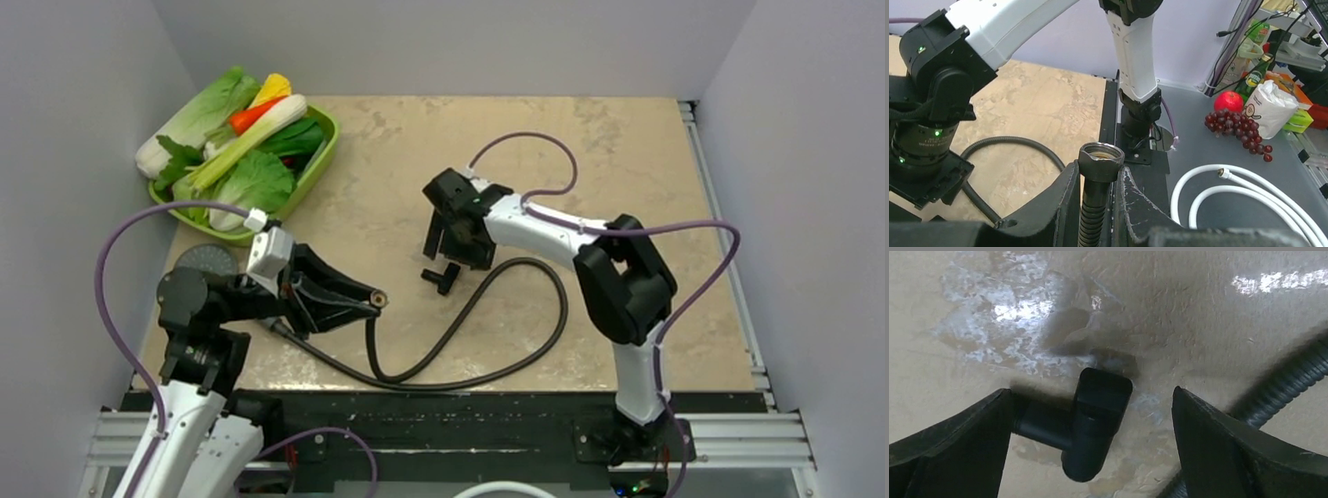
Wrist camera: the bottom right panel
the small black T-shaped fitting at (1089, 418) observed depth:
0.152 m.
